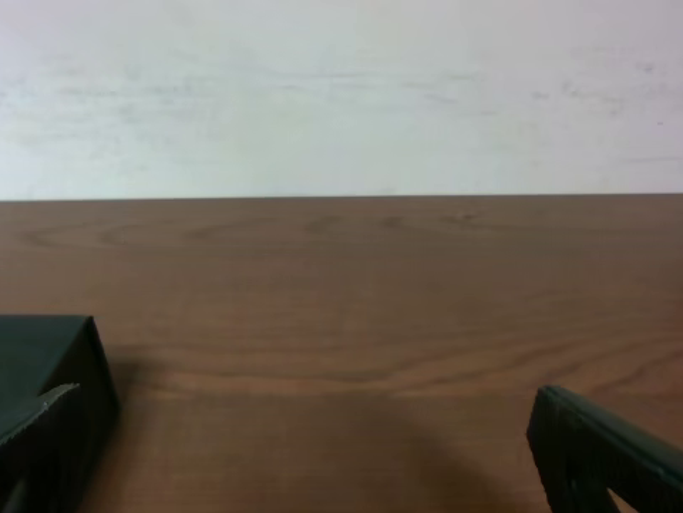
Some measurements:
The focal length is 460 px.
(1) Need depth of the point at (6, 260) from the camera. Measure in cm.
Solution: 46.1
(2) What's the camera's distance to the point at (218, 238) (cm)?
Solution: 51.2
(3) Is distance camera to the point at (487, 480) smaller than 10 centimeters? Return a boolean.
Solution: false
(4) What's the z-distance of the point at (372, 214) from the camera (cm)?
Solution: 57.6
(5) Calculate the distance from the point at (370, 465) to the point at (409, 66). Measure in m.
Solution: 0.431
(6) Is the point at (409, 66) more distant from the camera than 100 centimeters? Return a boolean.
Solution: false
